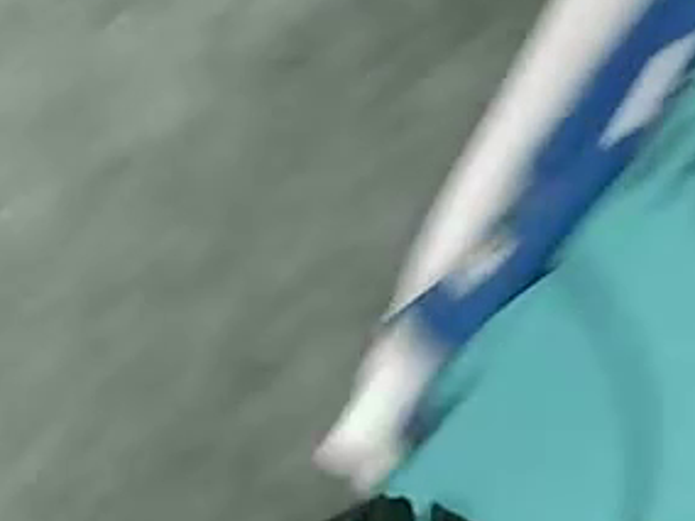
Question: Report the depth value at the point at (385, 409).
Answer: 21.2 centimeters

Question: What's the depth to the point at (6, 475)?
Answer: 23.3 centimeters

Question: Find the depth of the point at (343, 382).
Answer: 23.1 centimeters

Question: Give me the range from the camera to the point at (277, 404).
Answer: 23.1 centimeters

